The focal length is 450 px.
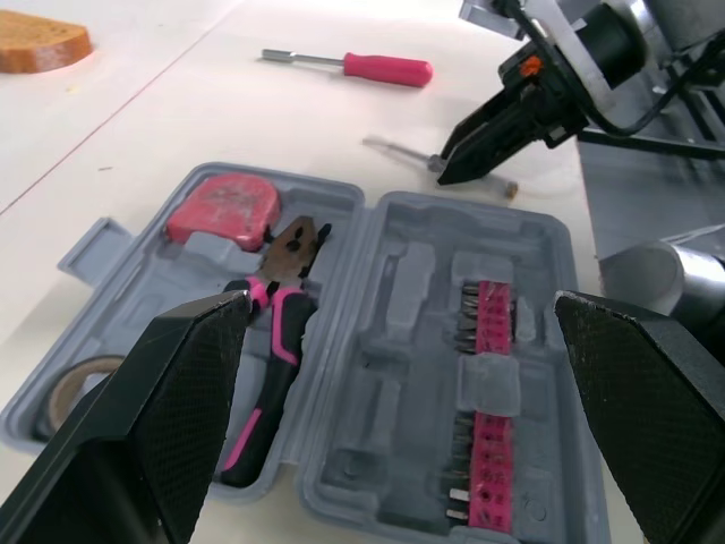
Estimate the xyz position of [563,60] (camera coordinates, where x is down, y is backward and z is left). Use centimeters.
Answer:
(-12.0, -25.4, -11.4)

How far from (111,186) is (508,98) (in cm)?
28.0

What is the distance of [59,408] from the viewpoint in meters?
0.196

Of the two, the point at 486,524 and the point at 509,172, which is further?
the point at 509,172

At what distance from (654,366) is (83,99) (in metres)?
0.465

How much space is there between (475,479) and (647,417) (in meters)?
0.125

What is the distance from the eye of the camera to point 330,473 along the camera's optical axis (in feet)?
0.595

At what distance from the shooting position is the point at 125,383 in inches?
2.41

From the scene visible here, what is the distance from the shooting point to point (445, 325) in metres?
0.235

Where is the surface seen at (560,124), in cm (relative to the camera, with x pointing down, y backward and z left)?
(-9.2, -27.9, -12.3)

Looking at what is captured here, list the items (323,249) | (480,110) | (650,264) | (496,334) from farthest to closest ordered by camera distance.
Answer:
(650,264)
(480,110)
(323,249)
(496,334)

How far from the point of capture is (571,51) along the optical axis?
250 millimetres

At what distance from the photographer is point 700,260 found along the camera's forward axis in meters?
0.351

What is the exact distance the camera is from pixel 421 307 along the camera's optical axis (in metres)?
0.239

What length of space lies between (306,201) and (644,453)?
0.253 metres

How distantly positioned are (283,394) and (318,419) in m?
0.021

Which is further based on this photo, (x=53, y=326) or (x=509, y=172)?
(x=509, y=172)

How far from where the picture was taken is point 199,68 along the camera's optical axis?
0.435 metres

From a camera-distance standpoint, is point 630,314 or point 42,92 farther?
point 42,92

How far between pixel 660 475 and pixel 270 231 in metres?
0.237

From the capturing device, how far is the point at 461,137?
1.075 feet

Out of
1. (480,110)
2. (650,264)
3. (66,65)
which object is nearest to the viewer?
(480,110)

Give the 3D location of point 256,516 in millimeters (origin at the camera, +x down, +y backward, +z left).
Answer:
(97, -175, 43)
